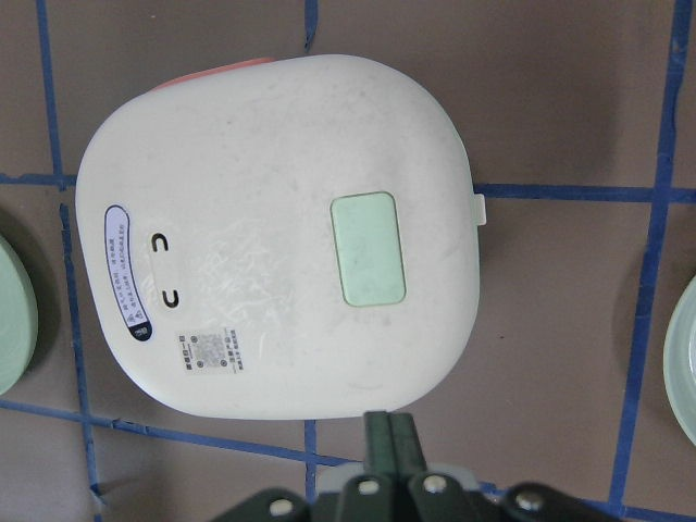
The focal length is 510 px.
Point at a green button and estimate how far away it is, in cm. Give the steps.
Position in the image: (365, 225)
Edges: (361, 195), (375, 305)
Apparent size = √((375 - 361)² + (305 - 195)²) = 111 px
Actual size ≈ 4.5 cm
Depth = focal length × actual size / apparent size = 510 × 4.5 / 111 = 20.7 cm
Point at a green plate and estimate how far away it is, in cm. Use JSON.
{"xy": [17, 301], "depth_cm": 48.0}
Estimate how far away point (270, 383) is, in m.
0.226
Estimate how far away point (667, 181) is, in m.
0.333
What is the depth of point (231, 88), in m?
0.210
